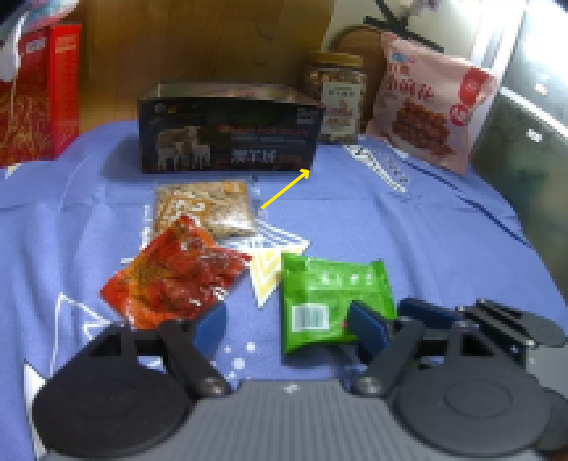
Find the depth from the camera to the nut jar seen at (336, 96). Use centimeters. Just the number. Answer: 36.1
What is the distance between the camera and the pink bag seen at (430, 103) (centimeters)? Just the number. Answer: 37.5
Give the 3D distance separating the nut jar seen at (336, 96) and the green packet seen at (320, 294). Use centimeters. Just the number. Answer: 33.1
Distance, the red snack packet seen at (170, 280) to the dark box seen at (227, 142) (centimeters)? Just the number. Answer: 16.9
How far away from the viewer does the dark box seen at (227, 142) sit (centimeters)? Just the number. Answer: 26.1
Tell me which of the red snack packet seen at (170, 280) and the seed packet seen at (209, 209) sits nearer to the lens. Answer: red snack packet
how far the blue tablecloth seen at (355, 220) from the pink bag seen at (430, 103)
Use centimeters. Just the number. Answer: 31.7
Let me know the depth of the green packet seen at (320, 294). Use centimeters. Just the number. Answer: 16.3
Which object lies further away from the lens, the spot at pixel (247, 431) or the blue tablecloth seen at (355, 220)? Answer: blue tablecloth seen at (355, 220)
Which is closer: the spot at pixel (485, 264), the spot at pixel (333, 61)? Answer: spot at pixel (485, 264)
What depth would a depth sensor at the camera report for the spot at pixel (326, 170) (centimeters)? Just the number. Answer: 32.7
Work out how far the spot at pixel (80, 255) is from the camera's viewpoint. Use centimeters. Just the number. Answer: 15.5
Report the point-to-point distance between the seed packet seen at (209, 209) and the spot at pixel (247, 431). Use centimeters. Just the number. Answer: 18.9
